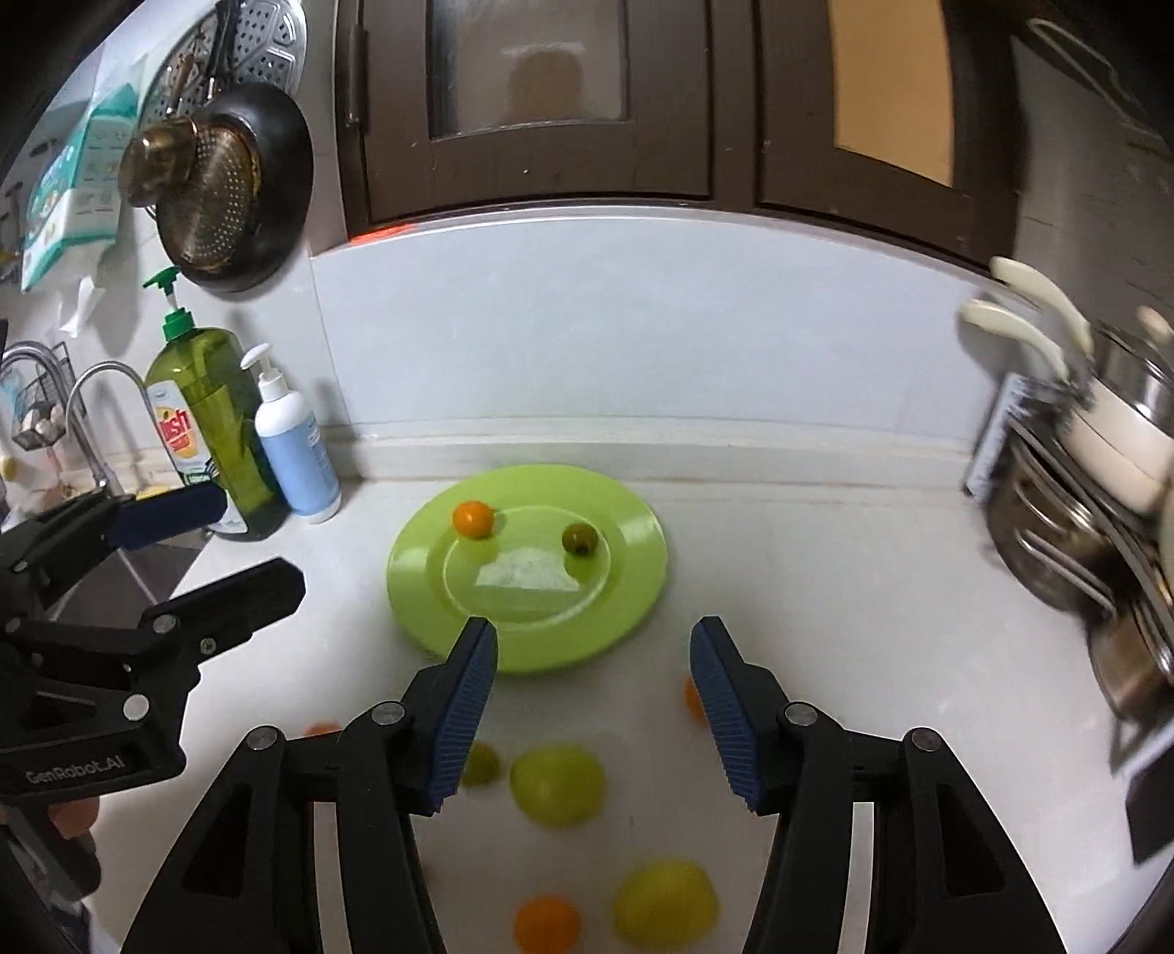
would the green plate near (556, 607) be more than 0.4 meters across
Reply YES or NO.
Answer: NO
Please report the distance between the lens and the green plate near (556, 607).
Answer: roughly 0.322 meters
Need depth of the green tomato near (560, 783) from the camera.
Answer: roughly 0.188 meters
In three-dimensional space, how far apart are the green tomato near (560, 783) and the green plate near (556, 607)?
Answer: roughly 0.147 meters
